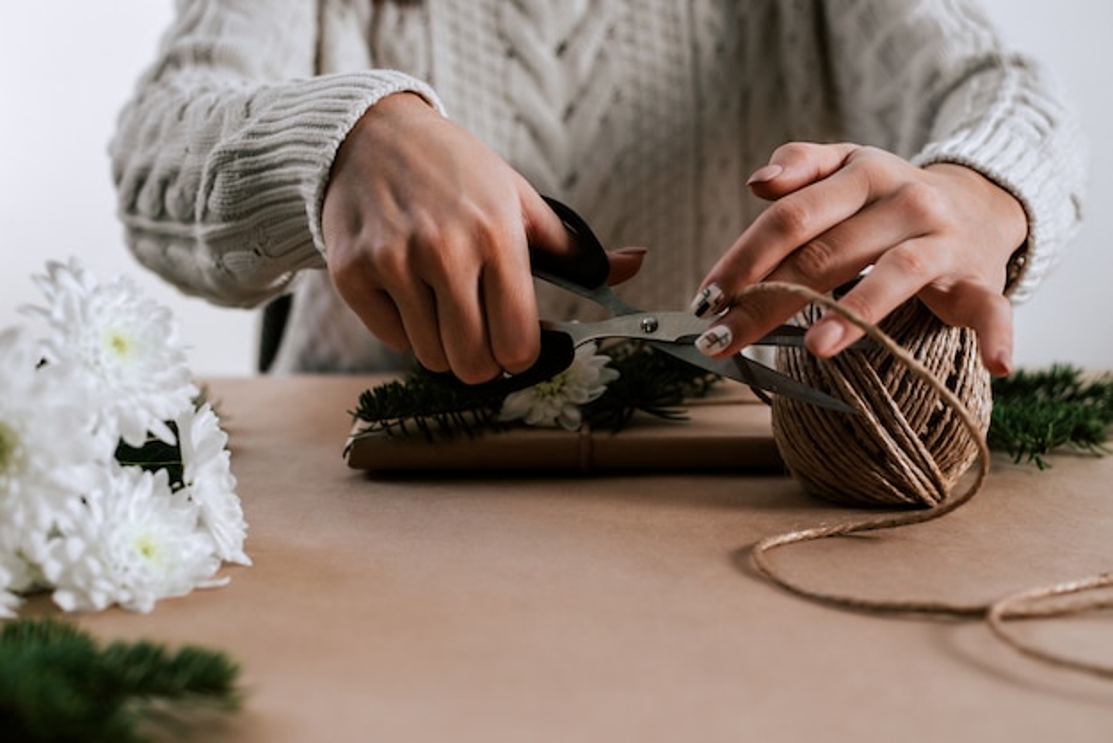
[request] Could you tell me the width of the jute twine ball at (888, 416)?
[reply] It measures about 10.2 cm.
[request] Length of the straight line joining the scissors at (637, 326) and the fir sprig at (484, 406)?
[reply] About 12.6 cm, straight-line.
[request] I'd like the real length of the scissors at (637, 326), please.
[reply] Somewhere around 17.2 cm.
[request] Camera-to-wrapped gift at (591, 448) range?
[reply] The camera is 86.3 cm from the wrapped gift at (591, 448).
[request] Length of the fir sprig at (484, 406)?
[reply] That's around 19.8 cm.
